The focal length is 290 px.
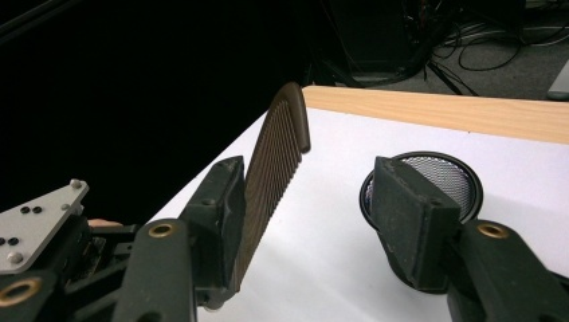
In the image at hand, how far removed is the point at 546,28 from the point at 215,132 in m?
1.688

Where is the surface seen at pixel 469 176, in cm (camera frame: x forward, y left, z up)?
(22.4, -14.3, -1.3)

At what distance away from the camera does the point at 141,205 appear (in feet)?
3.973

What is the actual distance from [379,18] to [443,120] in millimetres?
1234

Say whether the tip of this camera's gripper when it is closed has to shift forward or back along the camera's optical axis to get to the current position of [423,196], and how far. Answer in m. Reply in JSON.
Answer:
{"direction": "back", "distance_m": 0.041}

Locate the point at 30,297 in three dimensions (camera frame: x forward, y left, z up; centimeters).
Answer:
(5.4, 4.7, -2.5)

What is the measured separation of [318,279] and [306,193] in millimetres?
131

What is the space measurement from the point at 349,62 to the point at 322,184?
135.0 cm

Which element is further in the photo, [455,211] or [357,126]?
[357,126]

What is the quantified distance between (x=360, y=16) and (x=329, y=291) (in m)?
1.501

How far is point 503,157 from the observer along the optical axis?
1.075 feet

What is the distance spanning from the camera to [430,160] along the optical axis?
0.832ft

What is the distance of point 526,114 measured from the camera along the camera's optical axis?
38.2 cm

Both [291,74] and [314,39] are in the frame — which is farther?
[291,74]

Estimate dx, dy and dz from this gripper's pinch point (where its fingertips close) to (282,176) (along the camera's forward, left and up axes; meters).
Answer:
(0.006, 0.009, 0.000)

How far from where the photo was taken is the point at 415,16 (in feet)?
5.141

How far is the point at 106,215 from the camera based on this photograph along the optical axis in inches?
44.16

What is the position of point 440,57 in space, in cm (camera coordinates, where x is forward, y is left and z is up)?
(164.0, -88.8, 58.5)

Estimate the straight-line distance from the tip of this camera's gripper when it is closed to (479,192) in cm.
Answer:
16.6

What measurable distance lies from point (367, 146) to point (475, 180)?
0.224 m

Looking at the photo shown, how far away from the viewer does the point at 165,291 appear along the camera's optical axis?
52mm

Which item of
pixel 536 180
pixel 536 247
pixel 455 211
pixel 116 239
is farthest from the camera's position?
pixel 536 180

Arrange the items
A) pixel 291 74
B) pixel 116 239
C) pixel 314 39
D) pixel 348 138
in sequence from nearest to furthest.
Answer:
1. pixel 116 239
2. pixel 348 138
3. pixel 314 39
4. pixel 291 74

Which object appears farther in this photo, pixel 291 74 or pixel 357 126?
pixel 291 74

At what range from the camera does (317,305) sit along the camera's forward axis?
0.993ft

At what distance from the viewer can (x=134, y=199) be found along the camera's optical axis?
1.184 metres

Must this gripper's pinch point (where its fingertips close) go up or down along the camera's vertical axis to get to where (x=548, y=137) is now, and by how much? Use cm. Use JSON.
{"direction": "up", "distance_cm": 3.4}
